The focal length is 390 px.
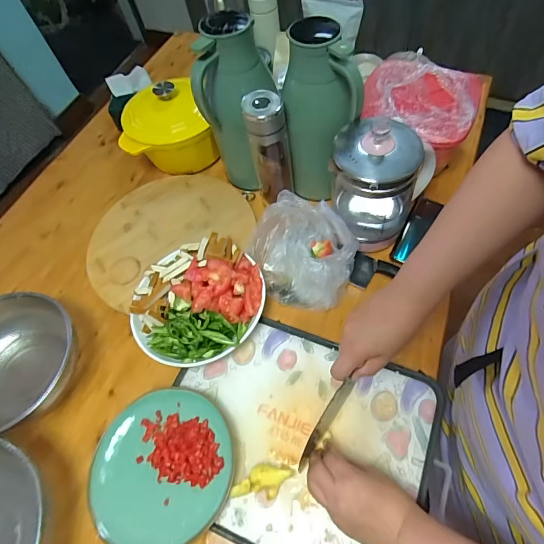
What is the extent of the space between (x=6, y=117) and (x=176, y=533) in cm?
191.4

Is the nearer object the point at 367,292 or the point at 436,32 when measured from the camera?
the point at 367,292

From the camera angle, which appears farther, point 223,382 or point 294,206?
point 294,206

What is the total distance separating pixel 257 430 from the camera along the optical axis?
574 mm

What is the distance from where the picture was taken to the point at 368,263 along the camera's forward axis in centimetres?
69.1

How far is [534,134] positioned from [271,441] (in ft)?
1.626

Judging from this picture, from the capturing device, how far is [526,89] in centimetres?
168.2

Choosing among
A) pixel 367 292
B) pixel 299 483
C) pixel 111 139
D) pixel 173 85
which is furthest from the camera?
pixel 111 139

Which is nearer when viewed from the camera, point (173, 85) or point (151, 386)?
point (151, 386)

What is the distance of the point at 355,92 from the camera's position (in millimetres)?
547

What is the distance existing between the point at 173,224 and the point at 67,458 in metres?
0.420

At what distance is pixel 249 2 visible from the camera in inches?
31.28

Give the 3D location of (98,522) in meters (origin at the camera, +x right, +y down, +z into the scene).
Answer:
(-0.211, 0.309, 0.521)

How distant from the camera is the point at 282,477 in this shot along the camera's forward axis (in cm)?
52.8

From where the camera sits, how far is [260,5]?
0.789 meters

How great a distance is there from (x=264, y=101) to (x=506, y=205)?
1.271ft

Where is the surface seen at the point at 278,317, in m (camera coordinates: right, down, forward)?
(0.016, 0.078, 0.688)

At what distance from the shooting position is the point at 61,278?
75.2 centimetres

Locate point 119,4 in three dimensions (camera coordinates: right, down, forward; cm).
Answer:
(-91.4, -163.4, 234.1)

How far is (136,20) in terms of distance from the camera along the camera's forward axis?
2.318 m

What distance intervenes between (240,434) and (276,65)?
718mm

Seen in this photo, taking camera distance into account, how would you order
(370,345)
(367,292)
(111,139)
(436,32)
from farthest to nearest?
(436,32)
(111,139)
(367,292)
(370,345)

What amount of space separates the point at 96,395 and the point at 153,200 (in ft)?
1.246
